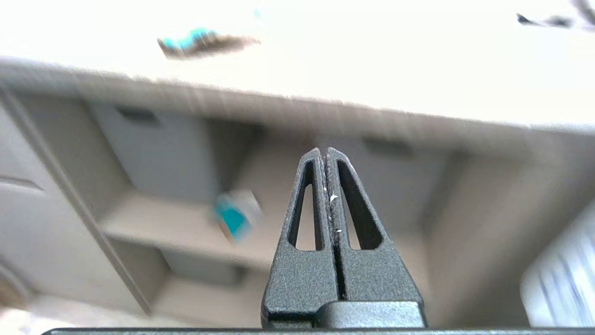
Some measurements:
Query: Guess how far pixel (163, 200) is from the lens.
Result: ~0.750m
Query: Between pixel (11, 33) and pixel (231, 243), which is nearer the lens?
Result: Pixel (11, 33)
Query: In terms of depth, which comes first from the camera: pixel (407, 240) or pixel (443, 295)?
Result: Pixel (443, 295)
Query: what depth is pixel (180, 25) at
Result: ~0.436m
